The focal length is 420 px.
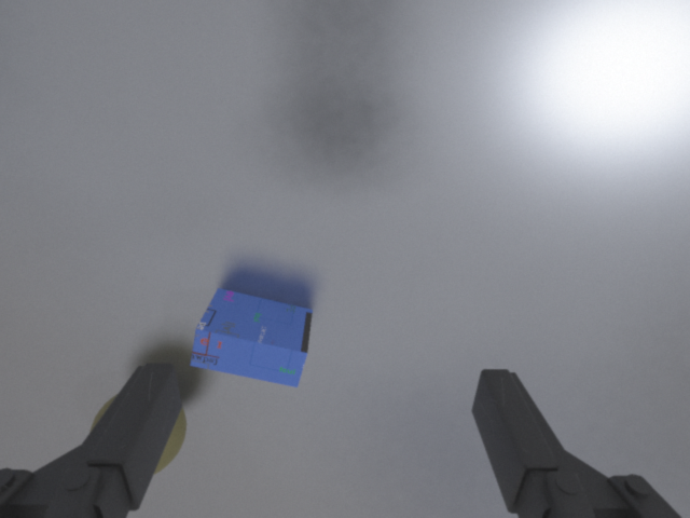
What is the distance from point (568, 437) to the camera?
37.2 cm

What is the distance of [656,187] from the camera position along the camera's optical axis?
27.4 cm

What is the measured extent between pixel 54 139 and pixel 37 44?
0.052 metres

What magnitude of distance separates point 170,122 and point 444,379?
0.274m

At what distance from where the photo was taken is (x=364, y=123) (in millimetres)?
256

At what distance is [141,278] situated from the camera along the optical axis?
0.989ft

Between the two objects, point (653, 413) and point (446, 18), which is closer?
point (446, 18)

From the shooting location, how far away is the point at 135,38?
0.236m

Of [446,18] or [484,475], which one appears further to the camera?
[484,475]

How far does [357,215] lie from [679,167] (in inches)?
8.19

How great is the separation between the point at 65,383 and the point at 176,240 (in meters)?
0.169

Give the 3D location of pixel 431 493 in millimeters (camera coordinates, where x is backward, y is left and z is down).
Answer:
(-404, -83, 225)

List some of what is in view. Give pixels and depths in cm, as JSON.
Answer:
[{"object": "box", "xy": [252, 338], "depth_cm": 26.5}]

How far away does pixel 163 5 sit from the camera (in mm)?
229

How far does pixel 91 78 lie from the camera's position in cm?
24.5

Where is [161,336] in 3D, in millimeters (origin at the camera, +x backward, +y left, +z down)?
(-323, 141, 59)

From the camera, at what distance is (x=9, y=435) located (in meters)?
0.368

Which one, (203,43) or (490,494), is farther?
(490,494)
